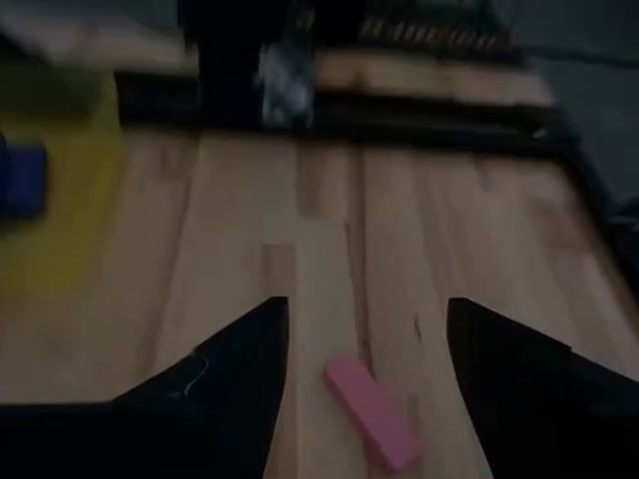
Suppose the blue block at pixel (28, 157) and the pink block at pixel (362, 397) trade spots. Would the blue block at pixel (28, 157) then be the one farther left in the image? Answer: No
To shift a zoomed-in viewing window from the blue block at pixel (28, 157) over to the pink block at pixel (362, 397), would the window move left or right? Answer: Right
